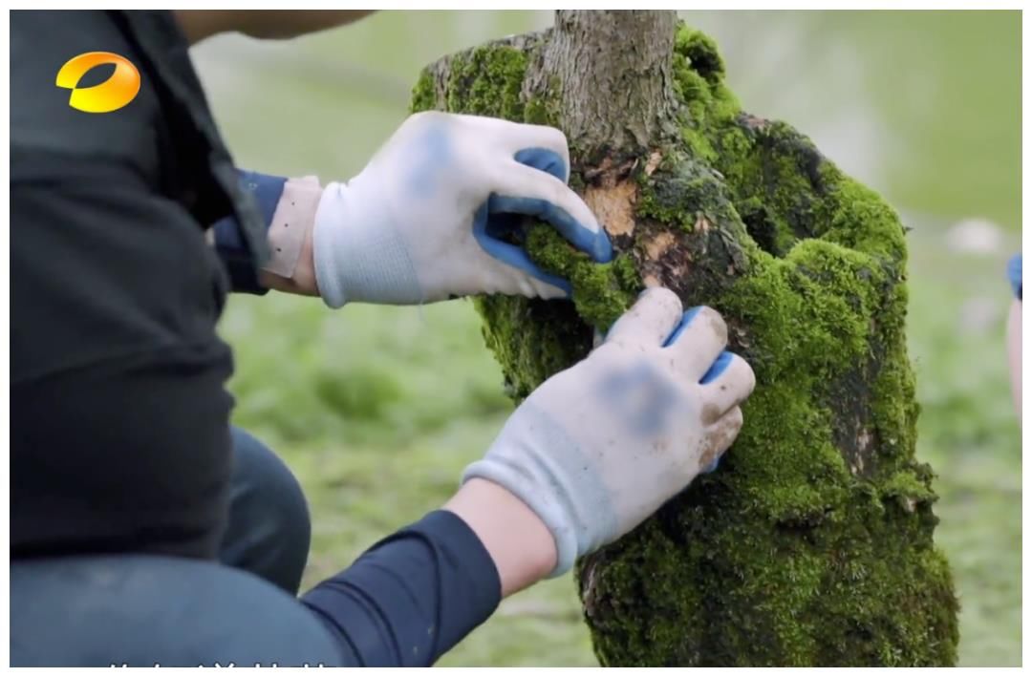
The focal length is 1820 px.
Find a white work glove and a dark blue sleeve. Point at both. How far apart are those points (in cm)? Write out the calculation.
White work glove: pixel (449, 215), depth ≈ 124.9 cm
Dark blue sleeve: pixel (411, 595), depth ≈ 112.0 cm
Difference across the image ≈ 24.4 cm
Depth difference = 124.9 - 112.0 = 12.9 cm
Distance = √(difference across the image² + depth difference²) = √(24.4² + 12.9²) = 27.6 cm
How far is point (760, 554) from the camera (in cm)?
125.3
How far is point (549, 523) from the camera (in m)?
1.163
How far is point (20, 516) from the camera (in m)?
1.045
